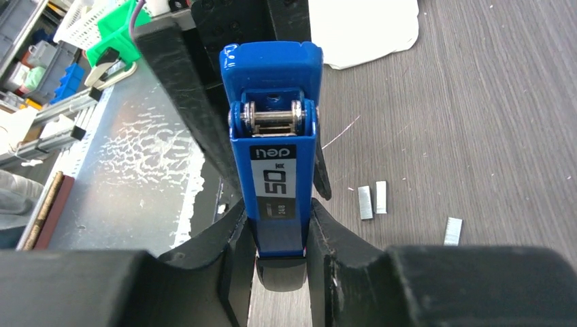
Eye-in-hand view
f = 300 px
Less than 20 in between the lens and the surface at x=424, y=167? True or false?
True
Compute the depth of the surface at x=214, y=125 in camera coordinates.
The depth of the surface at x=214, y=125 is 163 mm.
